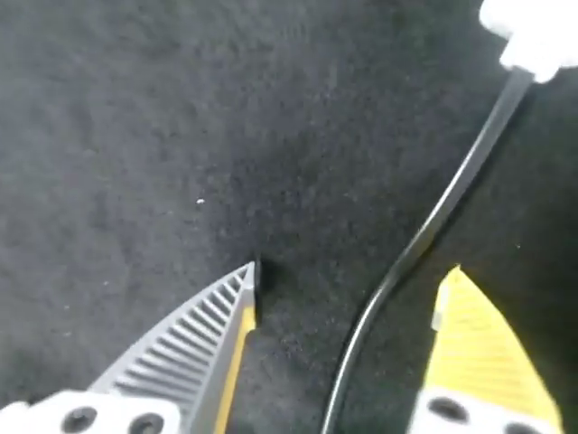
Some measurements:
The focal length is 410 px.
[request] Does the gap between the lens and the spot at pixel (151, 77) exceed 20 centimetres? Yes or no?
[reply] no
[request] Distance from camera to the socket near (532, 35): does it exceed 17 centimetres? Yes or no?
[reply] no
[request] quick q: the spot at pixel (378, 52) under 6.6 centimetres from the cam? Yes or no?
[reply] no
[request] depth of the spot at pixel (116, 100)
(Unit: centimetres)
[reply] about 11 centimetres
